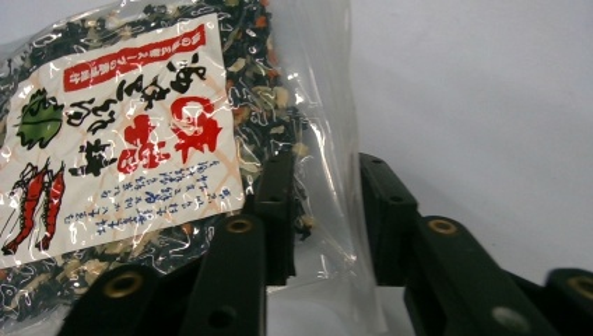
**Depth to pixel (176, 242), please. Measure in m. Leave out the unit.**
0.120

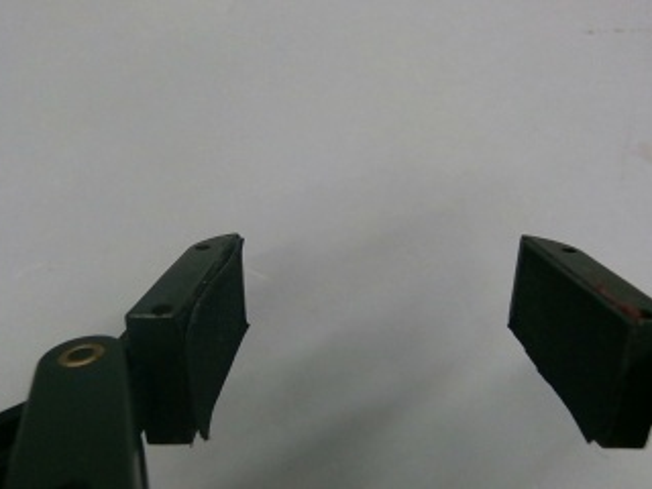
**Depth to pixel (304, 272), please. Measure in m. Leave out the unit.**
0.142

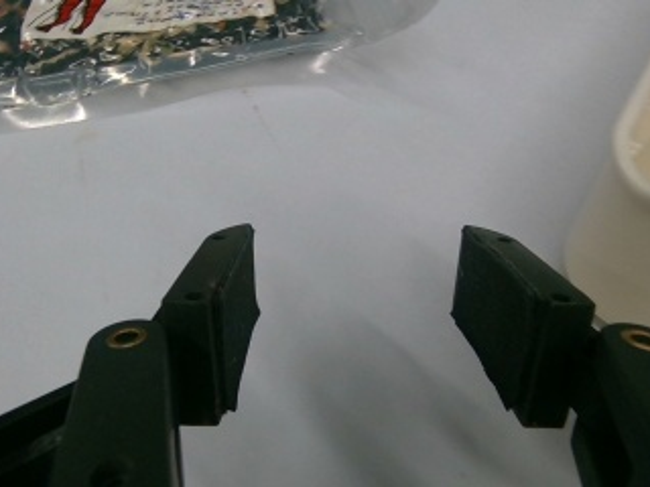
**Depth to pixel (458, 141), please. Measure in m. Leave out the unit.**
0.174

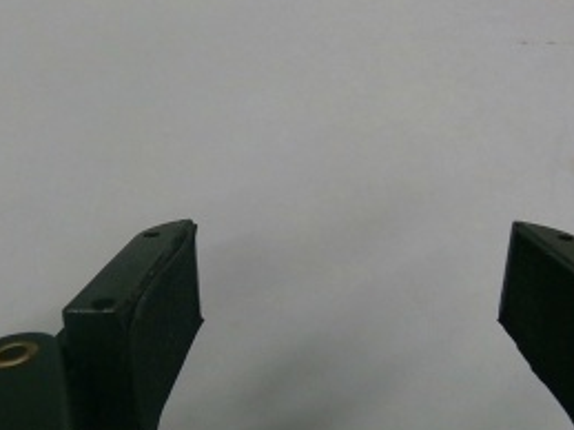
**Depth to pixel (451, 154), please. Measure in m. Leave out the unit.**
0.180

